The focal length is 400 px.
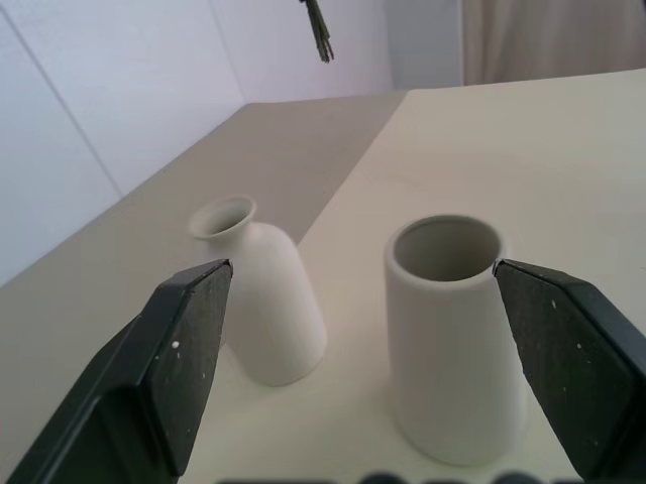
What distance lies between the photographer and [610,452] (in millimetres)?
64

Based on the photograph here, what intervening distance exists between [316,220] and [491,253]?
12.36 inches

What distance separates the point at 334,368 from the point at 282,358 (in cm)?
4.4

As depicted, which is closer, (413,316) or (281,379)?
(413,316)

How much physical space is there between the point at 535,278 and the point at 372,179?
450mm

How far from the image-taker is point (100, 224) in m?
0.636

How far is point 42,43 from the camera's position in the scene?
567 mm

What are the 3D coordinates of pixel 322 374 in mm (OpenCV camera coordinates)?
(-3, 101, 309)

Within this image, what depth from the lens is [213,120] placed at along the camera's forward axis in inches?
34.27

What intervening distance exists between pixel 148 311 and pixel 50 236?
0.648 m

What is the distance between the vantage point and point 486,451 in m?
0.223

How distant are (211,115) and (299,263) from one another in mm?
691

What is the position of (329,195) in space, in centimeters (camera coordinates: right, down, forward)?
(0.4, -6.7, 52.2)

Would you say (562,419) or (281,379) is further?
(281,379)

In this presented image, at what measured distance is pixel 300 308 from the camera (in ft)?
0.942

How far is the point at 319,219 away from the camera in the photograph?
481 mm

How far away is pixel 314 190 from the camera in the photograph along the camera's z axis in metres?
0.542

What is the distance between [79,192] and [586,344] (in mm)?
715

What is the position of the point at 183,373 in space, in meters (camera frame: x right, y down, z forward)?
(-0.025, 0.023, 0.069)

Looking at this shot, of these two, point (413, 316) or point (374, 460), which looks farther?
point (374, 460)

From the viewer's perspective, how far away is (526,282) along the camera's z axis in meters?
0.088

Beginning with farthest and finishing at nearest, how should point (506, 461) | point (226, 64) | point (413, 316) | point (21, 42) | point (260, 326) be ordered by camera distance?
point (226, 64) > point (21, 42) > point (260, 326) > point (506, 461) > point (413, 316)

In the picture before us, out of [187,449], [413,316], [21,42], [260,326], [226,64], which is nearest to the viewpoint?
[187,449]
